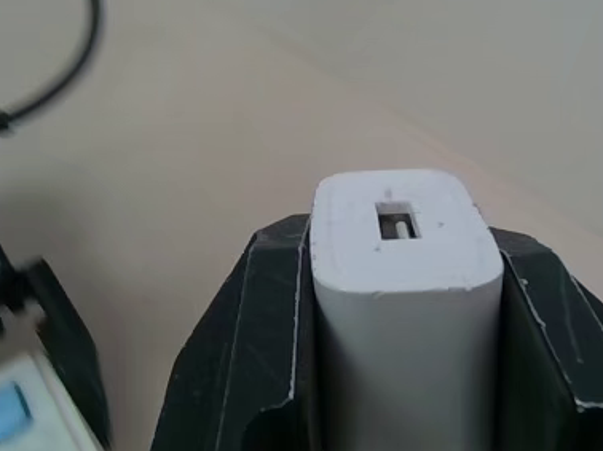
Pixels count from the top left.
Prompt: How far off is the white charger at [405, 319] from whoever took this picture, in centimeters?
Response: 6.9cm

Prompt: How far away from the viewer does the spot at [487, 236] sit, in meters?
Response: 0.076m

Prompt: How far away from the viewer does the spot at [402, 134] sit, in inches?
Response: 13.4in

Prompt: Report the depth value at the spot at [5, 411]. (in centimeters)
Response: 21.6cm

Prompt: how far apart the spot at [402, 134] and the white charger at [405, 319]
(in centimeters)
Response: 28.1cm

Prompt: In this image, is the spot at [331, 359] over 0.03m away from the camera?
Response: Yes

